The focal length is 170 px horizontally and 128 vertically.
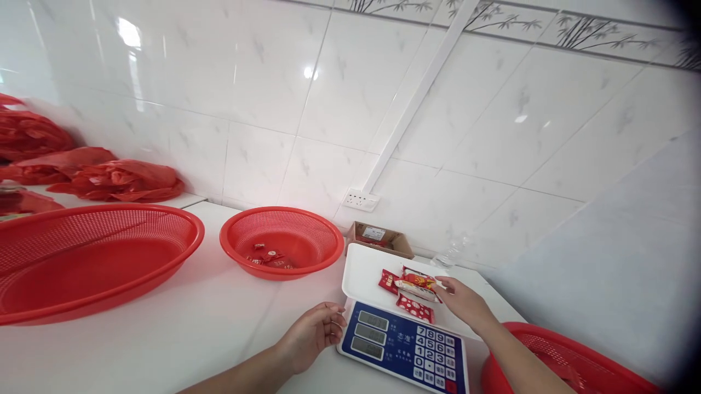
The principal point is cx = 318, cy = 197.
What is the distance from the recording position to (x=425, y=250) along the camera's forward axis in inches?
27.72

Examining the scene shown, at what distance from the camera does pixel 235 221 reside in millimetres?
508

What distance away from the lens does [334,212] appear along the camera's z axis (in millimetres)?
702

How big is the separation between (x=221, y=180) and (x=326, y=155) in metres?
0.470

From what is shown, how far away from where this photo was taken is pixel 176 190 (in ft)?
2.404

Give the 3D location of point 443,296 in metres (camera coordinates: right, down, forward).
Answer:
(0.248, 0.260, 0.342)

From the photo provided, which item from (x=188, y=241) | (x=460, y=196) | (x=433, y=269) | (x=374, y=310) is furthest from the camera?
(x=460, y=196)

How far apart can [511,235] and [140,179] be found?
4.509 ft

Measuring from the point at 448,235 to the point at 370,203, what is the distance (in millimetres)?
359

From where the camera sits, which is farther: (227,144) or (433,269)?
(227,144)

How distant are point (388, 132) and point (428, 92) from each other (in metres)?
0.158

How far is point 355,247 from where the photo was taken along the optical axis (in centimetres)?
52.6

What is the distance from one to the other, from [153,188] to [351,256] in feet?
2.520

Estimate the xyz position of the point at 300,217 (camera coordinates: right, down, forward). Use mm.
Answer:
(-64, 92, 626)

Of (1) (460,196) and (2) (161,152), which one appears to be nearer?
(1) (460,196)

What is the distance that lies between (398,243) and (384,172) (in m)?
0.381

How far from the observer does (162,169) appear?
0.682 meters

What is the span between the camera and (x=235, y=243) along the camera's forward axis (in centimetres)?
50.3

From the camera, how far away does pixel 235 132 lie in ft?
2.040

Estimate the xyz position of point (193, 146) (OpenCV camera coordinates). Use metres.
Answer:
(-0.486, -0.269, 0.677)

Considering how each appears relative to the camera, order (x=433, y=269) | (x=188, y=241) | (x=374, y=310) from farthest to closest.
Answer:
(x=433, y=269) → (x=188, y=241) → (x=374, y=310)

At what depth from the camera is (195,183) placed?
0.771m
